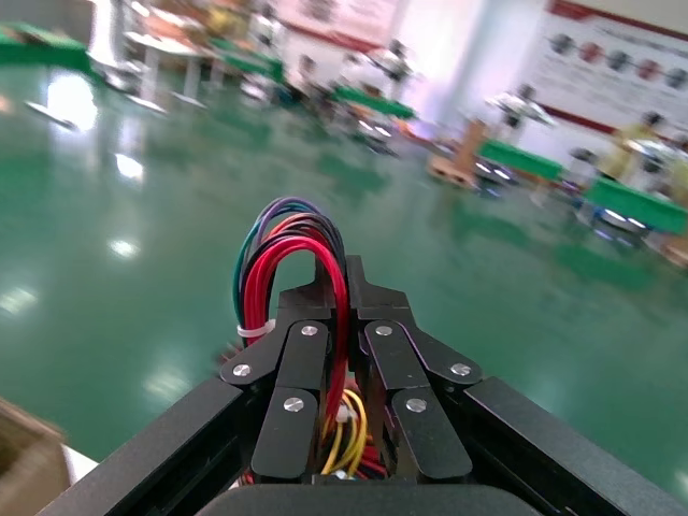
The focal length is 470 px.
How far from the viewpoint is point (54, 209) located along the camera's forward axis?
2.31m

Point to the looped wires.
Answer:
[289, 242]

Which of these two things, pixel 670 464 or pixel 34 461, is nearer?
pixel 34 461

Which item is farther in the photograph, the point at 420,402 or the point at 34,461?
the point at 34,461

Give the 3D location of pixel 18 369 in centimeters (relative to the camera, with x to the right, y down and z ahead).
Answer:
(-107.7, 36.9, 145.8)

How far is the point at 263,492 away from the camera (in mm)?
63

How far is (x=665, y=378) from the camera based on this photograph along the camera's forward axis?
251.5cm

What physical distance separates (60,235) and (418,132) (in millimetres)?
4065

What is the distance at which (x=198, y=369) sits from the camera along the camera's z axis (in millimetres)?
1683

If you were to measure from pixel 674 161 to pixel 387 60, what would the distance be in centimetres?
281.9

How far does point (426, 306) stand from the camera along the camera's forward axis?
8.214 ft

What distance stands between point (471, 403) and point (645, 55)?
5.79 metres

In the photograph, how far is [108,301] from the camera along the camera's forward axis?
1.85 meters

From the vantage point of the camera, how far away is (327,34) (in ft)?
16.62

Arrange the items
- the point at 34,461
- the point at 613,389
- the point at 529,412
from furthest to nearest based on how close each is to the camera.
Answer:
the point at 613,389
the point at 34,461
the point at 529,412

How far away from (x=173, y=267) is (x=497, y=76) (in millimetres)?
4184

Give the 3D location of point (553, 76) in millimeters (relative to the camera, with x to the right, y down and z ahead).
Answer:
(2114, -1842, 4935)

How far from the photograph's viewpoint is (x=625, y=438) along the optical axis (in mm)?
2036
